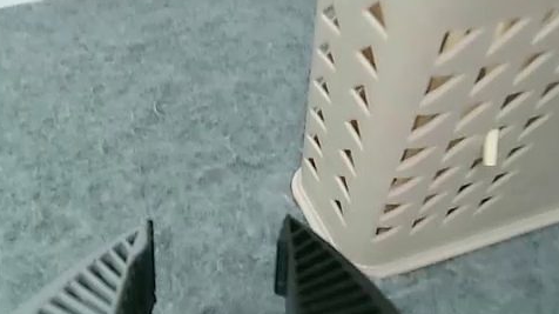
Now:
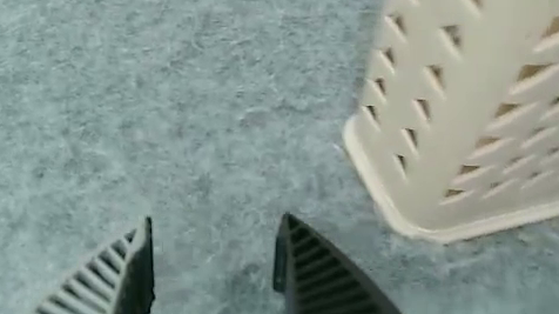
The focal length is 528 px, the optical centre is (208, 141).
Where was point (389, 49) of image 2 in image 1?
[320, 109]
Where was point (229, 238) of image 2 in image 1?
[189, 285]
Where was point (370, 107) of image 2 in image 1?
[311, 159]
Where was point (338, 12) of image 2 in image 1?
[286, 77]
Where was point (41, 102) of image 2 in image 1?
[14, 170]
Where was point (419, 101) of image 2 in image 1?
[346, 151]
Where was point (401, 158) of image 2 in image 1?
[338, 202]
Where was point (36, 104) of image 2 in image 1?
[10, 172]
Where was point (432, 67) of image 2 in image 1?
[352, 122]
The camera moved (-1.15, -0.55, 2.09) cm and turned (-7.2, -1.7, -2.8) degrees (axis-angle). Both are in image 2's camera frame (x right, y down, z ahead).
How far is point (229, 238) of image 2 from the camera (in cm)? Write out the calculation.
Match in image 1: (189, 285)
Lens distortion: small
Corrected for the turn = (189, 285) rotated by (7.2, 1.7, 2.8) degrees = (200, 215)
Shift in x = 200 - 229 = -29 px
Pixels from centre = 200 - 208 = -8 px
Depth = (focal length * move right - pixels from centre * move ahead) / shift = (528 * (-1.15) - (-8) * 2.09) / (-29) = (-607.2 - (-16.72)) / (-29) = -590.48 / (-29) = 20.4 cm
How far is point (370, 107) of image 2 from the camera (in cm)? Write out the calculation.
Match in image 1: (311, 159)
Lens distortion: small
Corrected for the turn = (311, 159) rotated by (7.2, 1.7, 2.8) degrees = (328, 98)
Shift in x = 328 - 370 = -42 px
Pixels from centre = 328 - 208 = 120 px
Depth = (focal length * move right - pixels from centre * move ahead) / shift = (528 * (-1.15) - 120 * 2.09) / (-42) = (-607.2 - 250.8) / (-42) = -858 / (-42) = 20.4 cm
